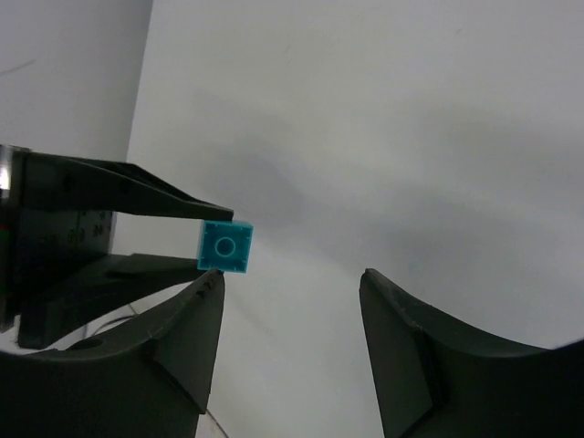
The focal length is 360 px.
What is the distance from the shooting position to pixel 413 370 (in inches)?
3.33

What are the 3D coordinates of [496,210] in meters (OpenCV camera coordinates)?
(0.143, -0.008, 0.254)

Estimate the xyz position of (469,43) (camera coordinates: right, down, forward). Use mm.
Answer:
(129, -133, 264)

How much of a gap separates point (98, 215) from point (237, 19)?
0.337 metres

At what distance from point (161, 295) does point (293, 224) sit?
29.7 centimetres

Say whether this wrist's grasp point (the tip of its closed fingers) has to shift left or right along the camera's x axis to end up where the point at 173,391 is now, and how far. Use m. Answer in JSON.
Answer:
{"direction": "left", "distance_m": 0.028}

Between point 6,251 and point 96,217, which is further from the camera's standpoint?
point 96,217

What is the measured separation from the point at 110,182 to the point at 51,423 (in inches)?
5.73

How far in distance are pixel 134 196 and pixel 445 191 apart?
220 mm

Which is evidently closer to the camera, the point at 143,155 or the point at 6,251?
the point at 6,251

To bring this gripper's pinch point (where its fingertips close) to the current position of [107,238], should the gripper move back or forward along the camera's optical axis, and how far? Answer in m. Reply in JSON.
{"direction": "forward", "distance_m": 0.085}

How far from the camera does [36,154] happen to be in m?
0.144

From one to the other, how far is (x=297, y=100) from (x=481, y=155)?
19.4 centimetres

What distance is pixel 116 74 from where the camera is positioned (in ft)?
2.158

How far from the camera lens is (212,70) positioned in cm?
47.8

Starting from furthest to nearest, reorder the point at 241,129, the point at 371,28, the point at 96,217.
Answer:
1. the point at 241,129
2. the point at 371,28
3. the point at 96,217

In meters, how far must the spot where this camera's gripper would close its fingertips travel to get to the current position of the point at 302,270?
0.229

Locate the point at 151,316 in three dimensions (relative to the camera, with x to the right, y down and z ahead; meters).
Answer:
(-0.038, 0.025, 0.094)

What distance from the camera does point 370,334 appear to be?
0.132 meters

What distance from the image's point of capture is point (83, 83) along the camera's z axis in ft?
2.063

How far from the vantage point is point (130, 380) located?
64 mm

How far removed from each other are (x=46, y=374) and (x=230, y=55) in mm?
471

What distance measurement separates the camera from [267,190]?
409 mm

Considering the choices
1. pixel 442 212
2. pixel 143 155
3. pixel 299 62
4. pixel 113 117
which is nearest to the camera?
pixel 442 212

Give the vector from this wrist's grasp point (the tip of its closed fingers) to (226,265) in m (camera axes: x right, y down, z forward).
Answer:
(-0.043, 0.005, 0.083)

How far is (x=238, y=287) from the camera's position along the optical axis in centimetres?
44.7

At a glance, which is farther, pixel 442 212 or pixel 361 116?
pixel 361 116
